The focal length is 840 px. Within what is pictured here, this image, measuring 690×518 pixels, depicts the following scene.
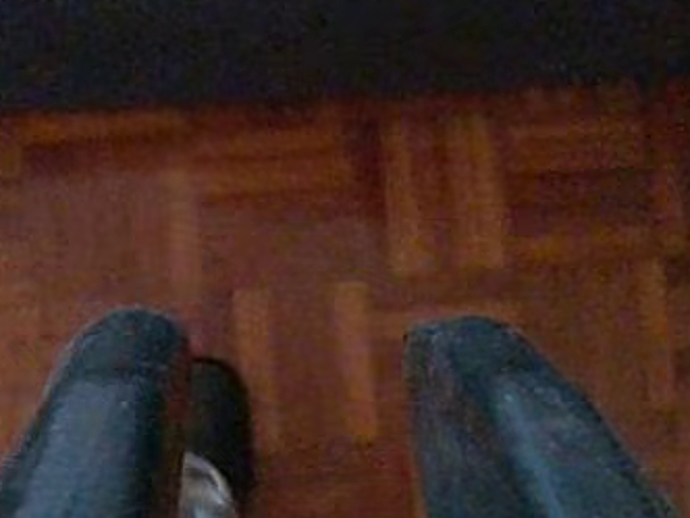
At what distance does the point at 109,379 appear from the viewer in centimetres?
7.1

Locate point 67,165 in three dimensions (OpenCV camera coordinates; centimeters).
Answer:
(-21.9, -7.4, 64.2)

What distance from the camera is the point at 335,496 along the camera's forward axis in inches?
25.73

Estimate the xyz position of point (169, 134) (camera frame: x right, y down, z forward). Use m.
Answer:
(-0.141, -0.099, 0.656)

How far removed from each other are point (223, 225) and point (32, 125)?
0.556ft

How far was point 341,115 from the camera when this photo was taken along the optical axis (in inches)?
26.80

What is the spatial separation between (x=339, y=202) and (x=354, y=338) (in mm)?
109

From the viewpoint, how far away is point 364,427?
66.2 centimetres

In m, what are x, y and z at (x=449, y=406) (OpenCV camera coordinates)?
(0.010, 0.015, 0.084)

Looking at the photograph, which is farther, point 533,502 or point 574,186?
point 574,186

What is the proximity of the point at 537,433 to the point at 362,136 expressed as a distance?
2.042 ft

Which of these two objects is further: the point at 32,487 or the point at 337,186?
the point at 337,186

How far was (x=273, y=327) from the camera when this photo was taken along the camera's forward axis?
658mm

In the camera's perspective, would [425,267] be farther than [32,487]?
Yes

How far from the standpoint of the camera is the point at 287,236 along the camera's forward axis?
0.666m

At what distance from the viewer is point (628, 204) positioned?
0.709m

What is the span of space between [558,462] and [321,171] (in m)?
0.614

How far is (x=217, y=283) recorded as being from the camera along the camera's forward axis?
0.655 meters

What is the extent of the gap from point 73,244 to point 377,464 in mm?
296

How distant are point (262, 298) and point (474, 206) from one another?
0.615 ft

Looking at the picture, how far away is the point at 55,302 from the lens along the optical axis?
63.6cm
